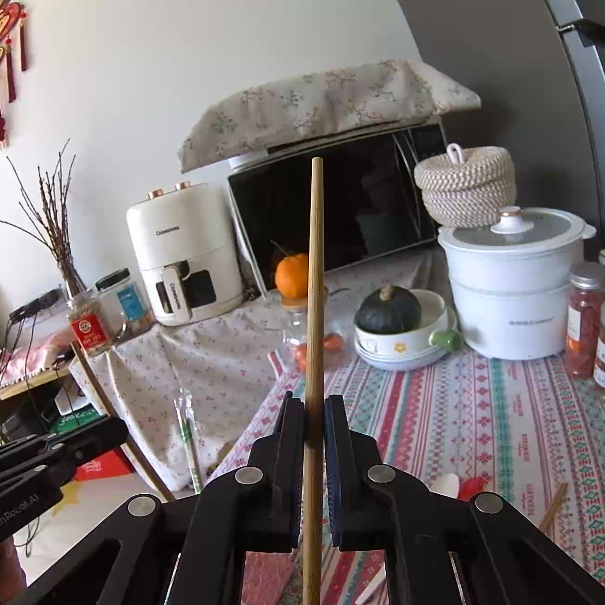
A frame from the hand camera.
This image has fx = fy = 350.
(1) What is the distance between the camera and the white cooker pot in millimetres? Roughly is fine.
Solution: 383
(2) Quick one: is the squash at pixel (391, 309) under 200 millimeters wide? True or false?
Solution: True
(3) the depth at the squash at pixel (391, 309) in millimetres? Roughly is fine.
Solution: 518
